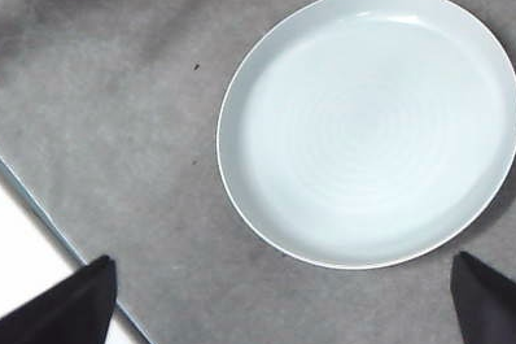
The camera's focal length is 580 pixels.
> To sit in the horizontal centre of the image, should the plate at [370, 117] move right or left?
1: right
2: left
2
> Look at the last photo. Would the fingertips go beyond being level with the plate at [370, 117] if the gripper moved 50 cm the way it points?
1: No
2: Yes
2
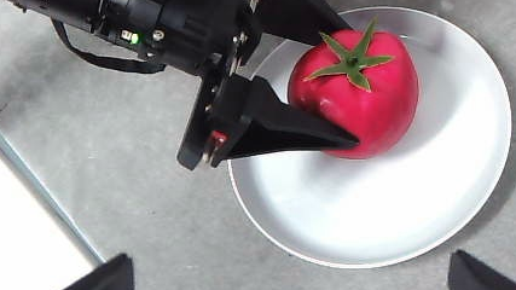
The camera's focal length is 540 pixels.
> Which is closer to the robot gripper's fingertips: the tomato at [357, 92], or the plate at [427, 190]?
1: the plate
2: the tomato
2
